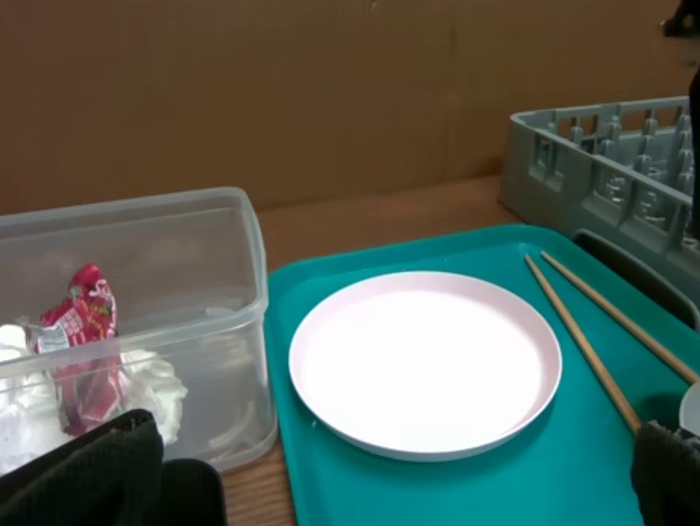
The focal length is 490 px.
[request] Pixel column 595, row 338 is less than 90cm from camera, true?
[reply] yes
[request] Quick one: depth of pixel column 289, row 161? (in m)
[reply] 0.602m
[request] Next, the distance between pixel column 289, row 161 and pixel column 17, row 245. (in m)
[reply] 0.302m
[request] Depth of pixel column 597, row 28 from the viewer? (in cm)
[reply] 61.3cm
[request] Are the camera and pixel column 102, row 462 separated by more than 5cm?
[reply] yes
